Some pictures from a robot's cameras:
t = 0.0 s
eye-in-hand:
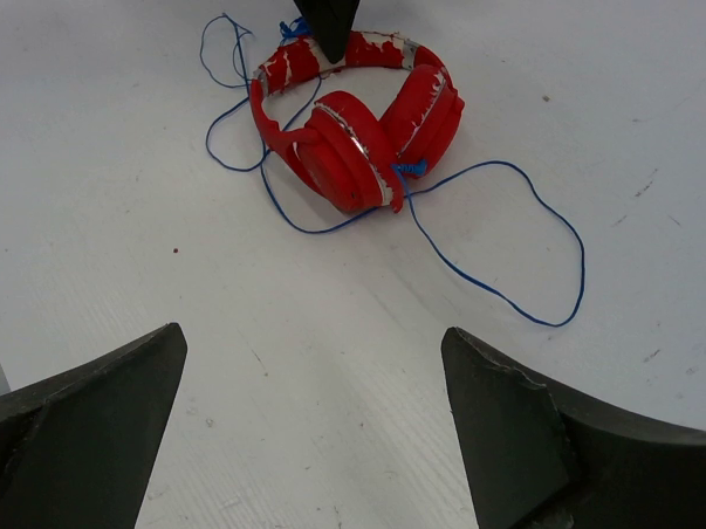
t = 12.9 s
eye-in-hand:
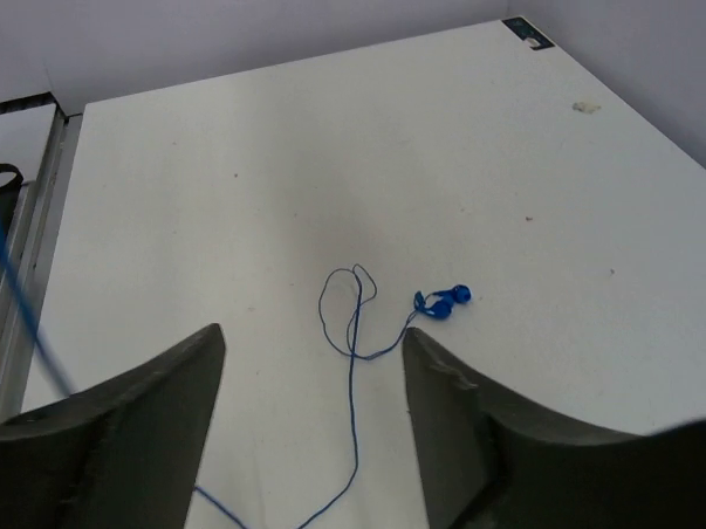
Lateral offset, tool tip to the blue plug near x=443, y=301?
Right by 102 mm
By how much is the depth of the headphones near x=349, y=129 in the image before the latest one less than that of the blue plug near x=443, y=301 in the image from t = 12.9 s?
105 mm
